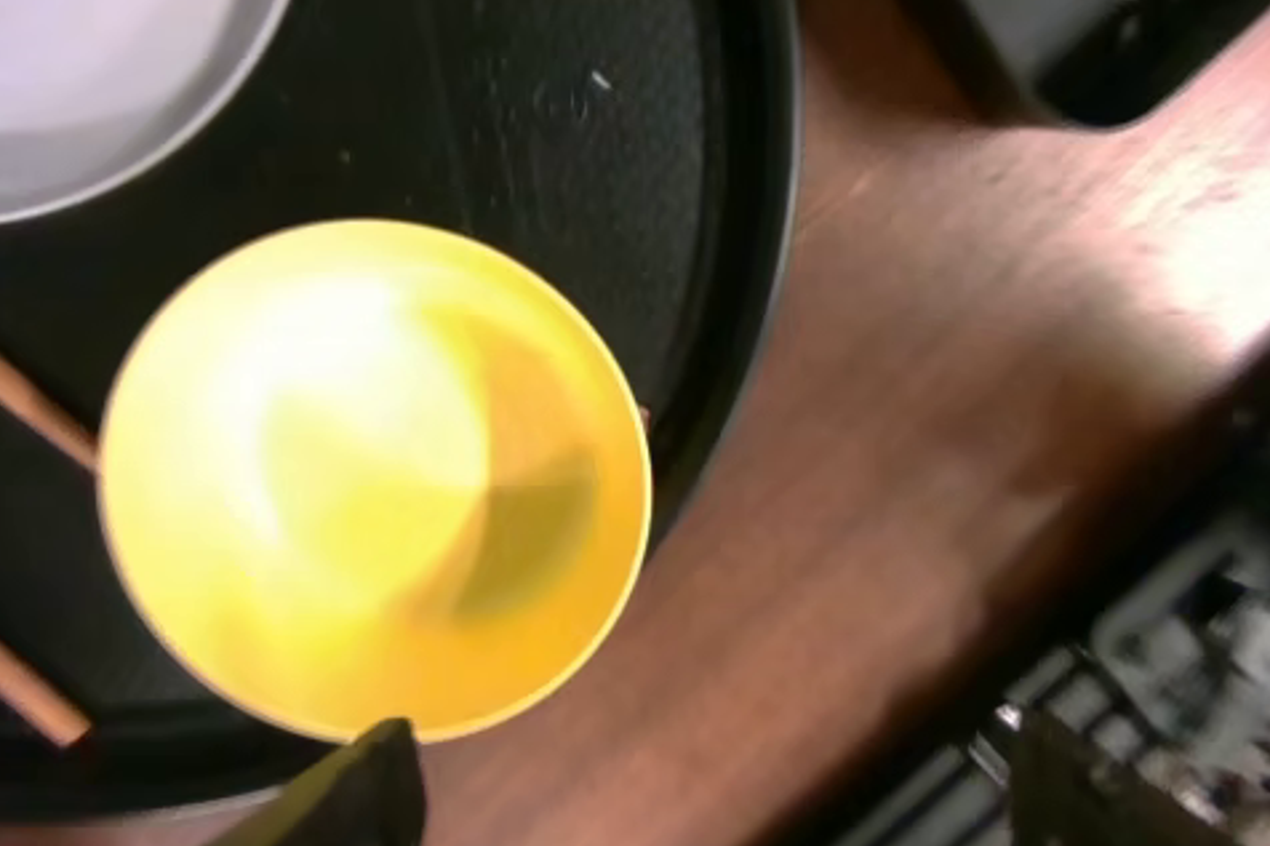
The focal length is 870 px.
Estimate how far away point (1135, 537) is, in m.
0.288
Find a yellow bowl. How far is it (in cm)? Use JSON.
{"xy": [374, 457], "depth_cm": 23.5}
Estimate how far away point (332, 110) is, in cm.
22.4
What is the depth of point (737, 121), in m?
0.237
